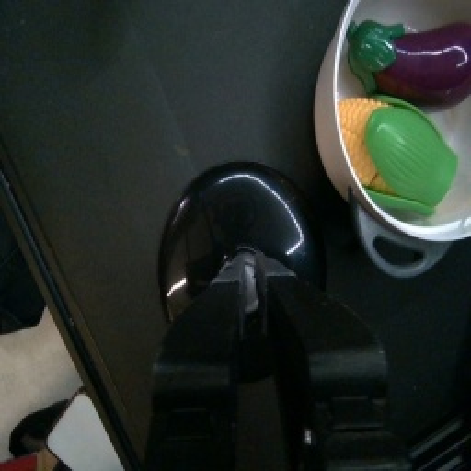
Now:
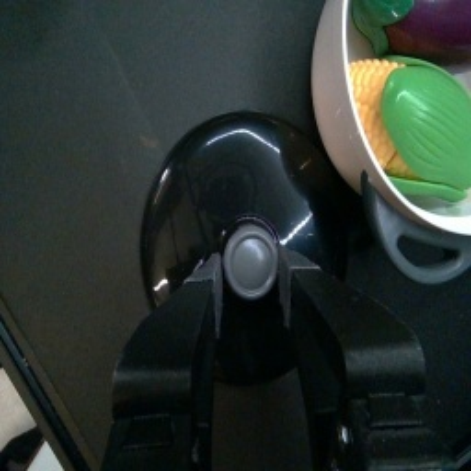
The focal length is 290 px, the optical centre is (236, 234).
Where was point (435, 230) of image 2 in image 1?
[403, 235]
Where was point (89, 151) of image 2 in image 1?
[134, 154]
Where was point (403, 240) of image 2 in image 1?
[380, 242]
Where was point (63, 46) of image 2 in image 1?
[119, 71]
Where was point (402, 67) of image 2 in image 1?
[384, 106]
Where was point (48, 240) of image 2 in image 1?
[98, 221]
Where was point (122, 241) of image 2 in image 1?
[156, 228]
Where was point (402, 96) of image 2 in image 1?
[381, 128]
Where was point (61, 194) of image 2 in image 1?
[110, 186]
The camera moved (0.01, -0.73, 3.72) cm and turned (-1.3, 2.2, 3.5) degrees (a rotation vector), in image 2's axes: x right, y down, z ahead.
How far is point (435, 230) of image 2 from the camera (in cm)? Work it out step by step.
Match in image 1: (403, 235)
Lens distortion: small
Corrected for the turn = (403, 235) rotated by (1.3, -2.2, -3.5) degrees = (388, 219)
Disparity in x = 388 - 435 = -47 px
Pixels from centre = 388 - 236 = 152 px
Depth = (focal length · move right - pixels from centre · move ahead) / disparity = (290 · 0.01 - 152 · 3.72) / (-47) = (2.9 - 565.44) / (-47) = -562.54 / (-47) = 12.0 cm
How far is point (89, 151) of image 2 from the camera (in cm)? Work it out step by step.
Match in image 1: (134, 154)
Lens distortion: small, but non-square pixels can throw off triangulation
Estimated depth ≈ 15.7 cm
